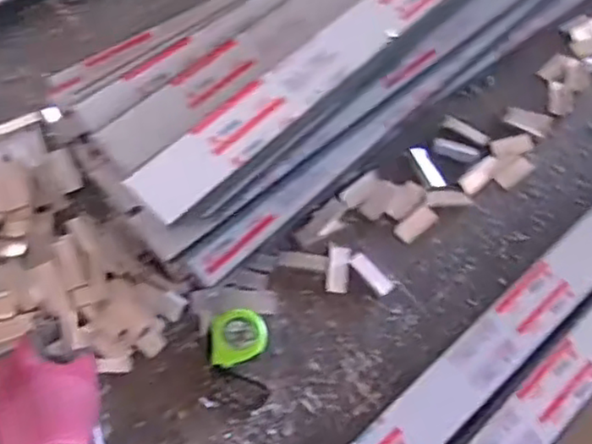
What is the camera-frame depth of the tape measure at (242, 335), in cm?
82.1
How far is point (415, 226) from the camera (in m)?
0.962
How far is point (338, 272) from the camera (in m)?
0.897
